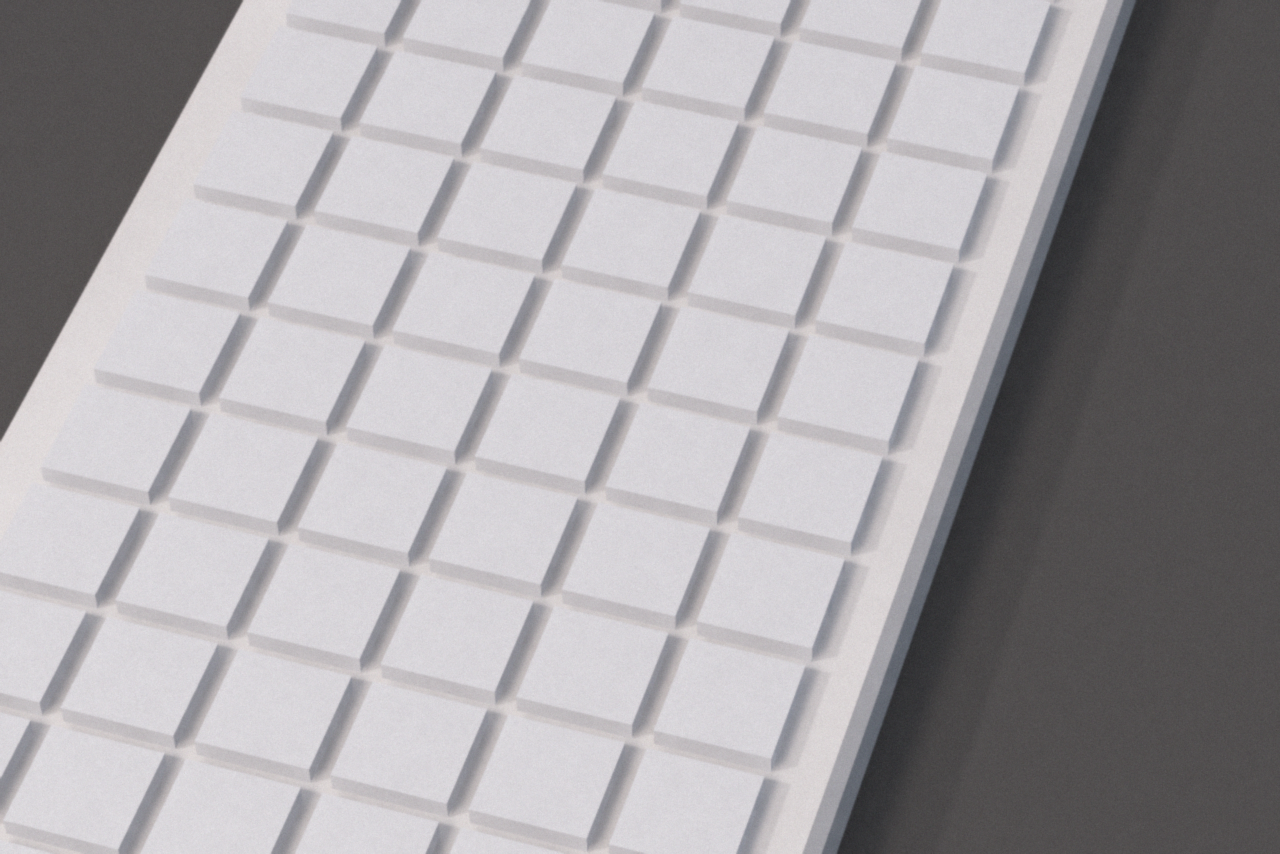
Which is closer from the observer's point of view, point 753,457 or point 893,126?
point 753,457

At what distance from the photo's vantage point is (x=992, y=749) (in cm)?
57.0

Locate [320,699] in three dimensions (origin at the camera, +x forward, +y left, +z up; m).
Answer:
(0.557, 0.042, -0.036)

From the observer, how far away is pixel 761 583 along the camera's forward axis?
1.863 ft

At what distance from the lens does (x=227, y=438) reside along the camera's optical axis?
0.587 m

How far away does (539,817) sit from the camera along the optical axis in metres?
0.543

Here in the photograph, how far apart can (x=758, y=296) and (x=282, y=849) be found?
11.3 centimetres

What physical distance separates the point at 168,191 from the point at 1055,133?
0.132m

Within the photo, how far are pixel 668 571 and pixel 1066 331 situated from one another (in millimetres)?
84

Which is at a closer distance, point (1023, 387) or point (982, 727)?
point (982, 727)

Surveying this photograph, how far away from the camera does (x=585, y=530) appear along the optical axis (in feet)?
1.898

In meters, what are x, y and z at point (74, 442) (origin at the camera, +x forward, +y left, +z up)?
(0.587, 0.079, -0.002)

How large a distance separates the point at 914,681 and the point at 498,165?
10.5 cm

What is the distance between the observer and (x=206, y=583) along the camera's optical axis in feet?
1.870

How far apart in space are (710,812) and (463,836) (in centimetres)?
3.2

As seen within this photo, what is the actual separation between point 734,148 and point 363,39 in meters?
0.061

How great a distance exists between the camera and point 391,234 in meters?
0.614

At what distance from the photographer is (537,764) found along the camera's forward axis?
0.549m

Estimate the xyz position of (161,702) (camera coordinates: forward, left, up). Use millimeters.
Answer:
(557, 63, -36)

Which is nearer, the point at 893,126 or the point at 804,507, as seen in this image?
the point at 804,507

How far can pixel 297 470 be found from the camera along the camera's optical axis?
583 millimetres
